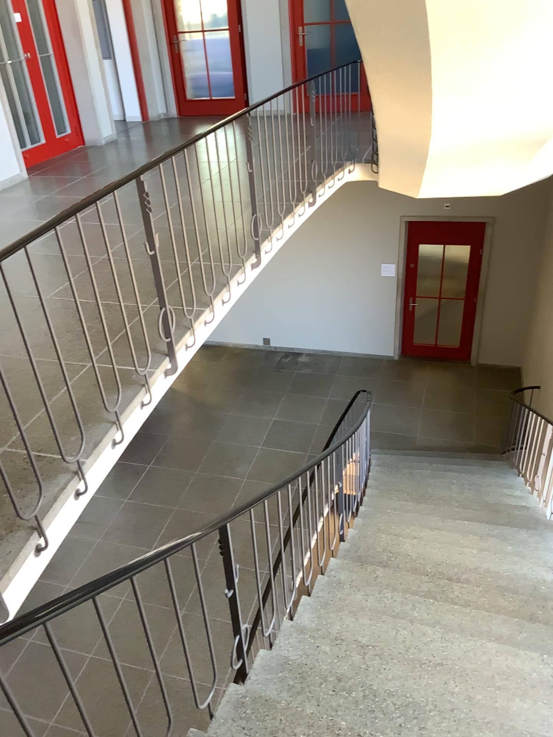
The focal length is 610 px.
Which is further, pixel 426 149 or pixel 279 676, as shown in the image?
pixel 426 149

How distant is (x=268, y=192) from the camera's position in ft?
14.8

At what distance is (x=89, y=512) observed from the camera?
8.23ft

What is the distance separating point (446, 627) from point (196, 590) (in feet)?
5.70

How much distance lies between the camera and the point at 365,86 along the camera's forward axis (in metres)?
3.51

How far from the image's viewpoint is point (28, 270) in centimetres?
221

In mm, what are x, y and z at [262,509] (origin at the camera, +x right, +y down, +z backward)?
(-56, 639, -2623)

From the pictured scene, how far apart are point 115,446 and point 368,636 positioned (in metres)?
1.58

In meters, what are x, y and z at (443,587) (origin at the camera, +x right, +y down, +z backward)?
(1.02, 1.38, -3.71)

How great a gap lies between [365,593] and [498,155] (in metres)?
3.02

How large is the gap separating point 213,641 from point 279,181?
338cm

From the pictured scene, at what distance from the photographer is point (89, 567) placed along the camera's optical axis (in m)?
2.27

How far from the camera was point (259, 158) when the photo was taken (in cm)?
437

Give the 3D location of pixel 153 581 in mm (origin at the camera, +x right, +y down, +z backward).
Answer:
(-362, 653, -1809)

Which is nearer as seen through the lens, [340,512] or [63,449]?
[63,449]

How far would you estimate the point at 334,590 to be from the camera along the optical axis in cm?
352

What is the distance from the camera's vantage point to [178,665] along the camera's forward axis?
2.02 meters

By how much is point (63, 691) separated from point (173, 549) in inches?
19.6

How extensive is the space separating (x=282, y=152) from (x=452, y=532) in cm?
315

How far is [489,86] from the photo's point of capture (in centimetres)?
312
